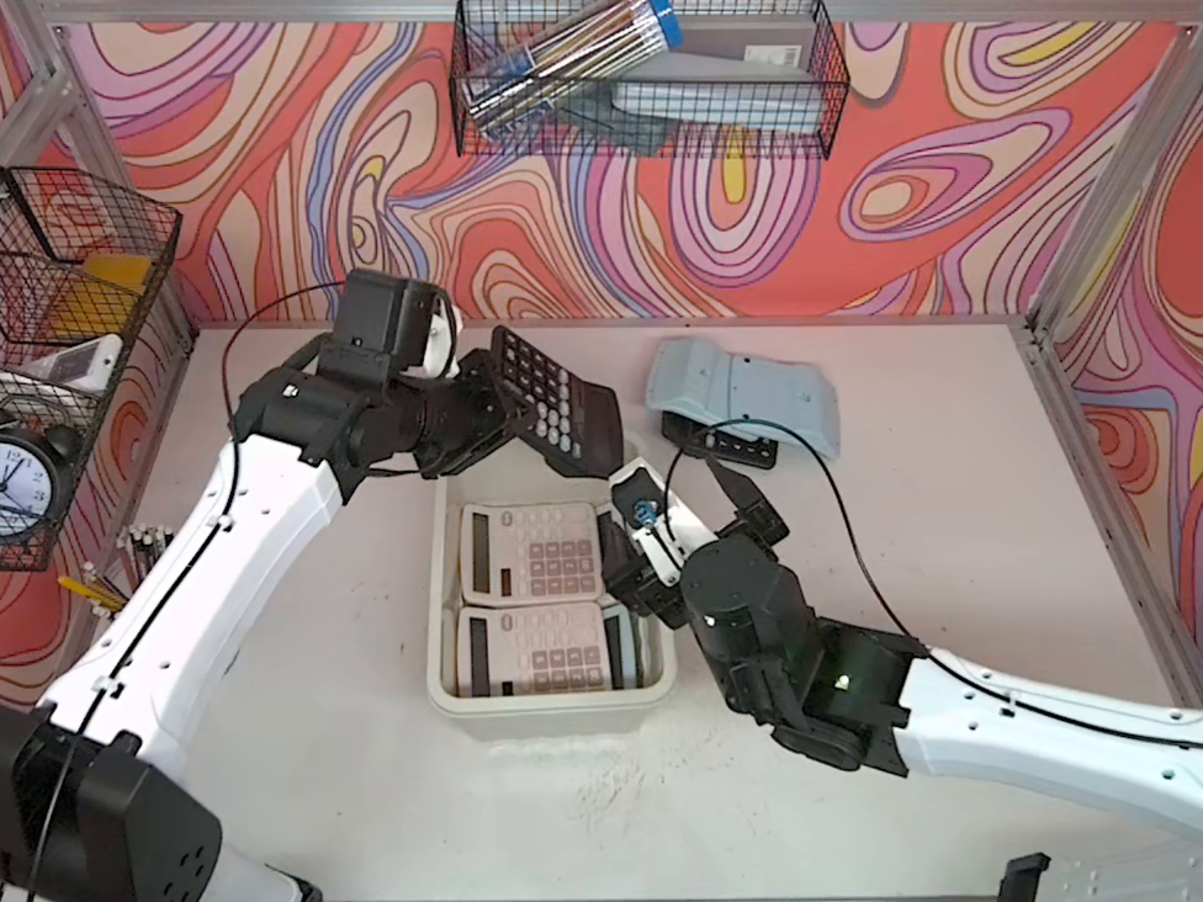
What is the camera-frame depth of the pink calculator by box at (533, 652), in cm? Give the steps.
Opposite edges: (533, 603), (533, 700)
Real size ≈ 9.4 cm
Apparent size = 700 - 603 = 97 px
Focal length ≈ 900 px
Depth = focal length * real size / apparent size = 900 * 9.4 / 97 = 87.2 cm
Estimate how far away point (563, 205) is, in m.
1.13
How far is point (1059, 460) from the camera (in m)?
1.10
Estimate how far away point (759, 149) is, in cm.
108.1
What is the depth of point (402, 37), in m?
0.97
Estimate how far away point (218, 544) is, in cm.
48.1
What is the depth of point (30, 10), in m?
0.89
